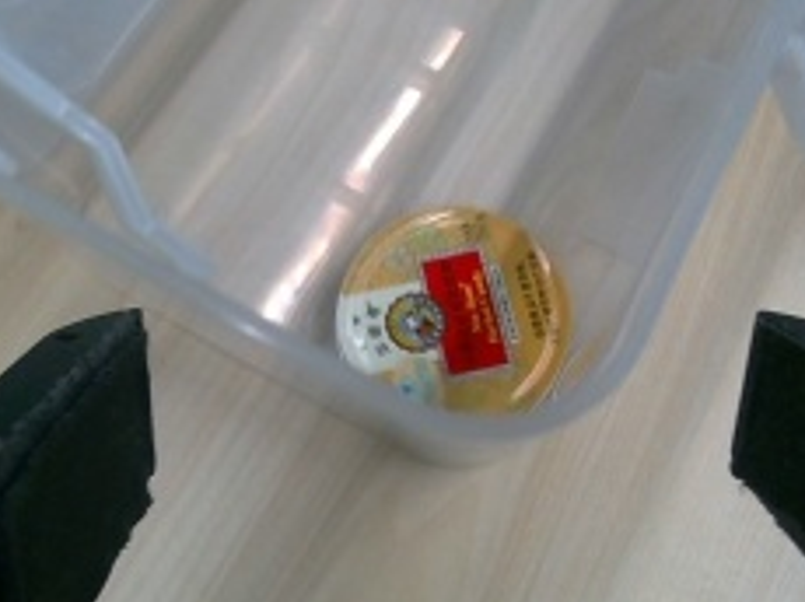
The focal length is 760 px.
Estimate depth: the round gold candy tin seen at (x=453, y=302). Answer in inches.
9.6
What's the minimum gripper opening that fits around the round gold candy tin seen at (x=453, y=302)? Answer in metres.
0.074
